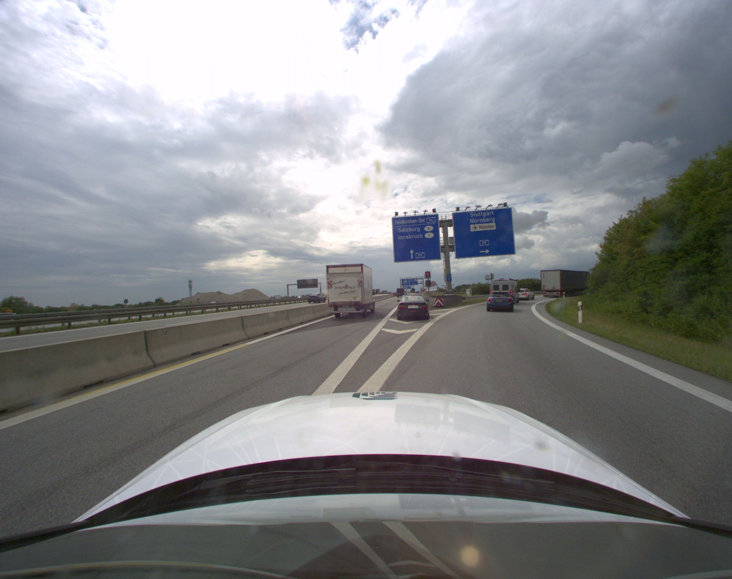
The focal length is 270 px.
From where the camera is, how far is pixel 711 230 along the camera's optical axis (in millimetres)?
9627

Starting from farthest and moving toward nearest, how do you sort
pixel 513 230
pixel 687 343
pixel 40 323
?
pixel 513 230
pixel 40 323
pixel 687 343

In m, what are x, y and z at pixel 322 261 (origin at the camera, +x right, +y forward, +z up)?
(-2.73, 15.29, 1.46)

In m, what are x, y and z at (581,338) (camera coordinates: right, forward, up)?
(6.34, 8.26, -1.50)

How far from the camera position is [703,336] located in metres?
8.66

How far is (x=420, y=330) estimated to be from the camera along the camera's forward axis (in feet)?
34.2

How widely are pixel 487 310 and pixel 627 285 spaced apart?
27.8 feet

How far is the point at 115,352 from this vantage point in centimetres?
542

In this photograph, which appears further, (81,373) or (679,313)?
(679,313)

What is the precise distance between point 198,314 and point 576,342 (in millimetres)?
27173

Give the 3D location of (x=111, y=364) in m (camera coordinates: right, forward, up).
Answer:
(-5.00, 5.26, -1.45)

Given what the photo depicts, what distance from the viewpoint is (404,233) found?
34.0 meters

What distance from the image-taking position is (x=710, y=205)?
9738 mm

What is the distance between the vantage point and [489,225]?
32.8 m

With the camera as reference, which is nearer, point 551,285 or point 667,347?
point 667,347

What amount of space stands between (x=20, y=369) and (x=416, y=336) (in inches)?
330

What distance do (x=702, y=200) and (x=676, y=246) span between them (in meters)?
1.90

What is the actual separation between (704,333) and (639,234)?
37.7 ft

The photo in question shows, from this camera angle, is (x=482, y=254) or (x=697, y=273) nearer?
(x=697, y=273)

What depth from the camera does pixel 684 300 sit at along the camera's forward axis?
11.0m

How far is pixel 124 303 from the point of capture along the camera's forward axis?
45.6 m

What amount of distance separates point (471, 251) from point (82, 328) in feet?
112

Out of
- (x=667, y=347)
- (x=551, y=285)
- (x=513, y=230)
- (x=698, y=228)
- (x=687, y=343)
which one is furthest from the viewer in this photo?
(x=551, y=285)
